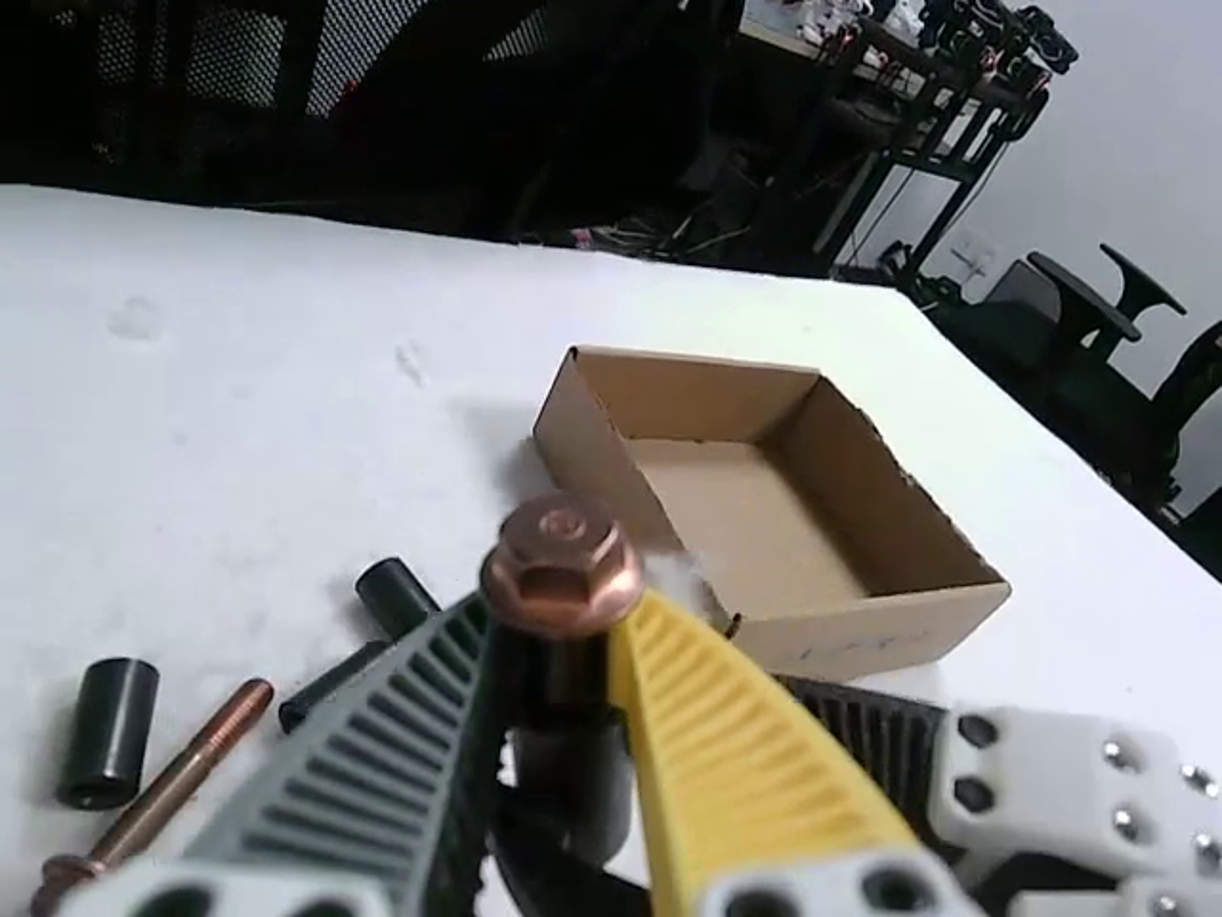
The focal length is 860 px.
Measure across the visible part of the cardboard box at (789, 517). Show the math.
Physical size: about 19.4 cm
Opposite edges: (594, 345), (944, 654)
Size in the image = sqrt((944 - 594)^2 + (654 - 345)^2) = 467 px
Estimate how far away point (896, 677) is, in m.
0.357
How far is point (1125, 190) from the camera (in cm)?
254.2
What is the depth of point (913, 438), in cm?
53.9
